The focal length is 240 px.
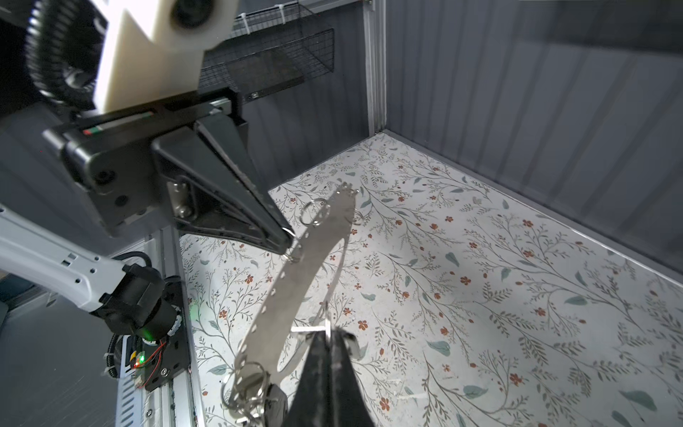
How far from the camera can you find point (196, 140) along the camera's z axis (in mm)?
126

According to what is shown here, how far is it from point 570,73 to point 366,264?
474 mm

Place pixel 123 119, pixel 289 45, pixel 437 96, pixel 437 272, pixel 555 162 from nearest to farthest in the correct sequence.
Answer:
1. pixel 123 119
2. pixel 437 272
3. pixel 555 162
4. pixel 289 45
5. pixel 437 96

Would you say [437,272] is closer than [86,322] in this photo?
Yes

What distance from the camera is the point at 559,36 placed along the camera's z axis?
1.310 ft

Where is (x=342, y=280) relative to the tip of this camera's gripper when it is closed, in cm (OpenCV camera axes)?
(2.7, 8.3, 38.2)

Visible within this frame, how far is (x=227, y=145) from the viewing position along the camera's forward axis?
0.134 m

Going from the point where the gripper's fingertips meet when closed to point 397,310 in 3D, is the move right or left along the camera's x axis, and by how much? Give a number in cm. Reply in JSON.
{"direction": "right", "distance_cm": 12.0}

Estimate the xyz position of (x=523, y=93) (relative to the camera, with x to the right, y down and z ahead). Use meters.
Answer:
(0.389, -0.214, 0.478)

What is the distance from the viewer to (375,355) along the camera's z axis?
1.236ft

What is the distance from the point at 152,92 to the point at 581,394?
53.4 centimetres

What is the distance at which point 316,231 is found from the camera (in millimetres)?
153

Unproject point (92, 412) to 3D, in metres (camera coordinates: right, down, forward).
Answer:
(-0.383, 0.312, 0.388)

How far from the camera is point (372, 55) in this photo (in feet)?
2.448

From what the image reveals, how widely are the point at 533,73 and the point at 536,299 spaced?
0.385m

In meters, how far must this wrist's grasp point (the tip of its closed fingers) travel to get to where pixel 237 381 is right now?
0.081

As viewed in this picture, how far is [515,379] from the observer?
1.076ft

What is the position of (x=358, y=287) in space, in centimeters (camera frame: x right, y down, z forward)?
(5.6, 14.3, 46.1)

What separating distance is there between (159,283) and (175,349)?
0.385ft

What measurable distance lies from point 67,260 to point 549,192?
86.5 centimetres

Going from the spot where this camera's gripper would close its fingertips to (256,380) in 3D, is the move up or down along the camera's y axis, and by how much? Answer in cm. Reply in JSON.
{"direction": "down", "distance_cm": 4.9}

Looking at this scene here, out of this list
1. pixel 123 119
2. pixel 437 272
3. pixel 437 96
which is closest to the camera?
pixel 123 119

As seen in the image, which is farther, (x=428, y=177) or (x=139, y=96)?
(x=428, y=177)

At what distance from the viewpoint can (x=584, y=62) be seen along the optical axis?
0.388 m

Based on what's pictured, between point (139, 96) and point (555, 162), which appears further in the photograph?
point (555, 162)

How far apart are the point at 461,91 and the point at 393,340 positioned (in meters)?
0.556

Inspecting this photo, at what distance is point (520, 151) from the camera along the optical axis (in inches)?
20.87
